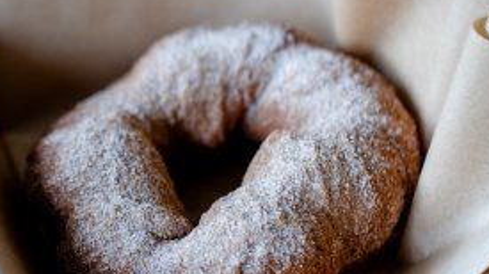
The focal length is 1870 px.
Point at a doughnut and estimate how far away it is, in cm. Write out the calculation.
Pixel: (251, 226)
Edge pixels: (56, 248), (411, 116)
Size in the image = √((411 - 56)² + (248 - 116)²) = 379 px
Real size ≈ 9.5 cm
Depth = focal length · real size / size in the image = 1870 · 9.5 / 379 = 46.9 cm
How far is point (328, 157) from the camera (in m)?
0.465
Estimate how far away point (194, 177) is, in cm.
51.5
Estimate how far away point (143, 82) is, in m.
0.506
